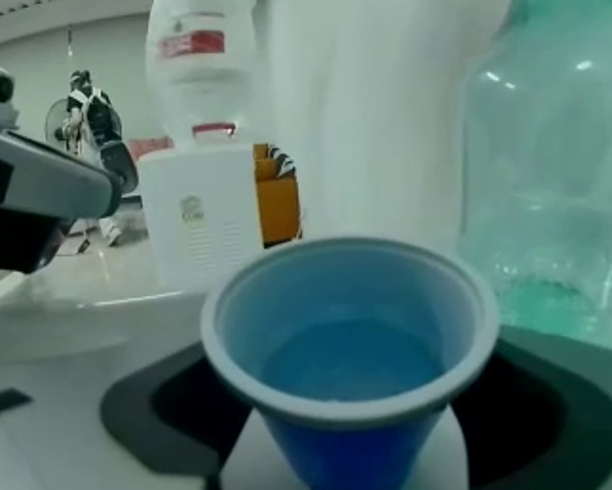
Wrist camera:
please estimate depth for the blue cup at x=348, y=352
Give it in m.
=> It's 0.125 m away.
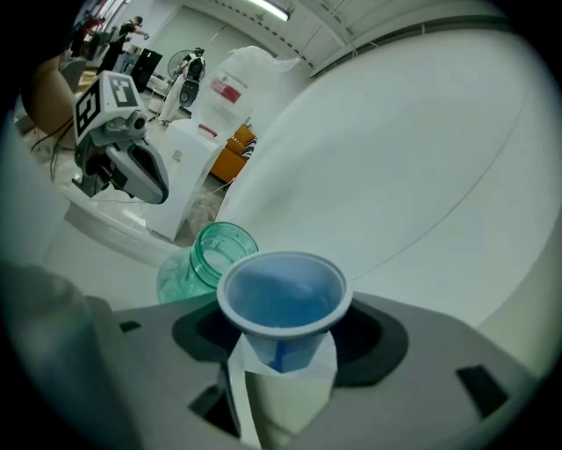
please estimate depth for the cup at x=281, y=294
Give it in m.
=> It's 0.099 m away.
